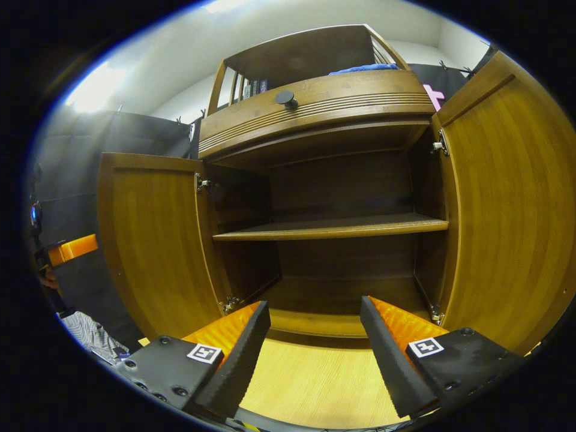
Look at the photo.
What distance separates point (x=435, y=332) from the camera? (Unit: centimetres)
roughly 6.3cm

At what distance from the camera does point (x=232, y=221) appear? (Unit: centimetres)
roughly 59.0cm

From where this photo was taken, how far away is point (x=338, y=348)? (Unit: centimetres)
roughly 41.0cm

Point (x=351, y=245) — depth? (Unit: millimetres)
roughly 713mm

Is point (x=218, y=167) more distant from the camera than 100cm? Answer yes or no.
no

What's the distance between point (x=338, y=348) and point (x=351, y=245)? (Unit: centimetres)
roughly 44.2cm

